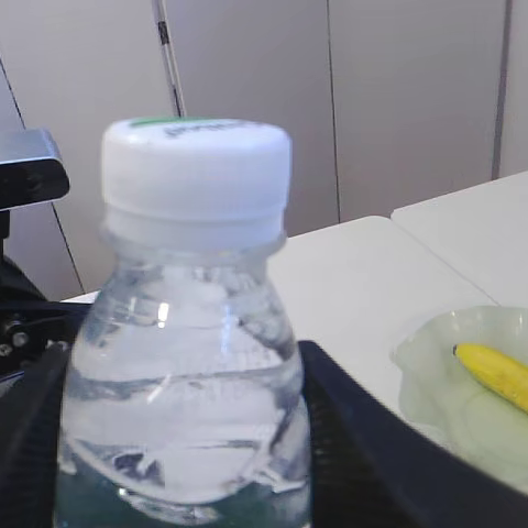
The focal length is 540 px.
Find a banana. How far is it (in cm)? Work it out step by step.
Position in the image: (496, 375)
Endpoints: (490, 389), (511, 358)
Span in the image = sqrt((511 - 490)**2 + (389 - 358)**2) = 37 px
Real span ~ 3.7 cm
Depth = focal length * real span / span in the image = 540 * 3.7 / 37 = 54.0 cm
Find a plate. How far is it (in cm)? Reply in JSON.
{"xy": [430, 364], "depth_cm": 56.8}
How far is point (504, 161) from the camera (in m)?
1.431
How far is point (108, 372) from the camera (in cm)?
9.4
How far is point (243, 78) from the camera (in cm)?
133.8
